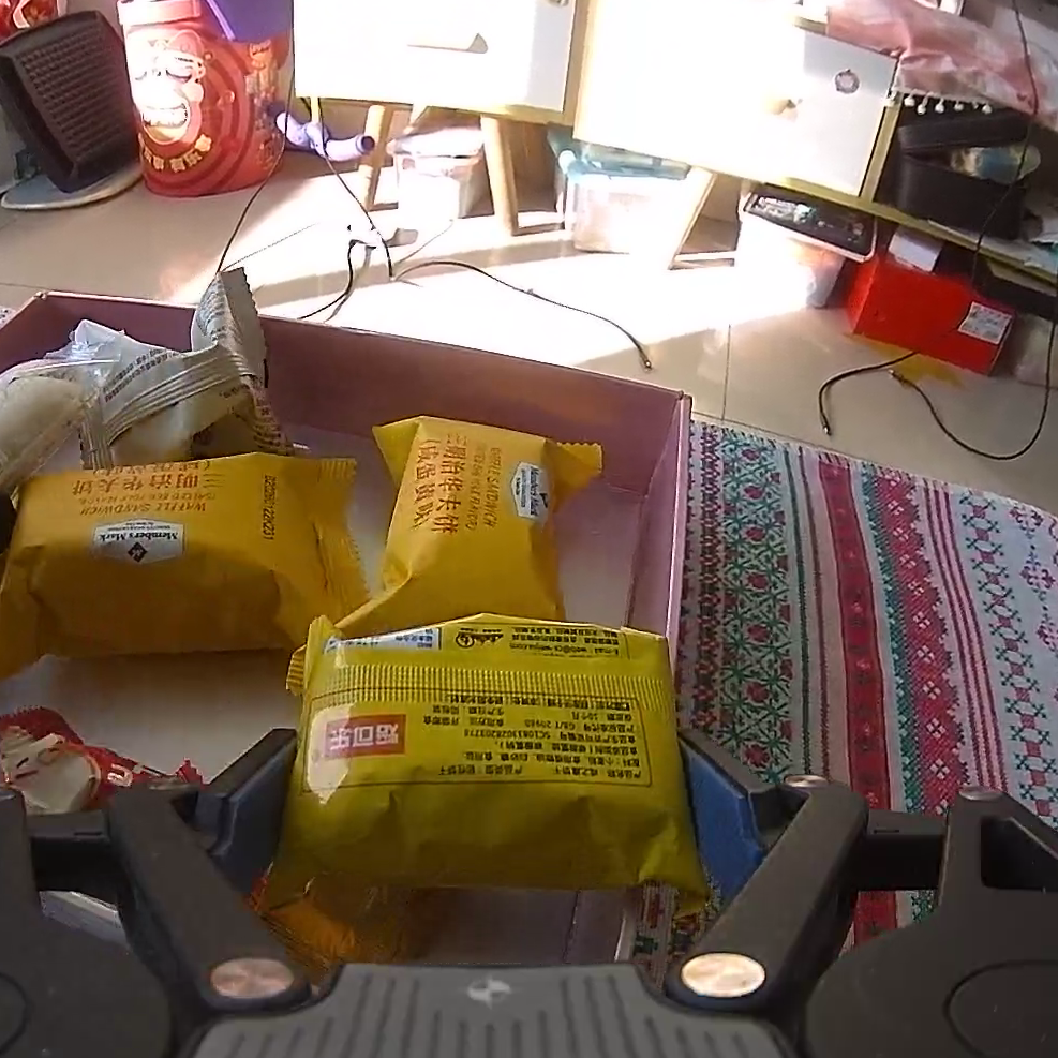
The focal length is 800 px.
If a grayscale depth render shows close things white and distant things black, which would be whiter, the yellow pack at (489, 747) or the small yellow packet at (471, 544)?
1: the small yellow packet
2: the yellow pack
2

If the photo is rotated 90 degrees clockwise, which ends up farther right: the small yellow packet at (471, 544) or the yellow pack?
1: the yellow pack
2: the small yellow packet
2

